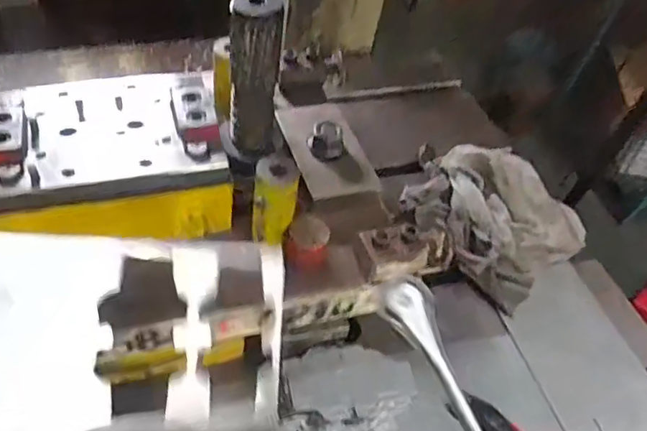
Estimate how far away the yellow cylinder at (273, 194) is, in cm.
52.3
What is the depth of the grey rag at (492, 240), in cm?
74.5
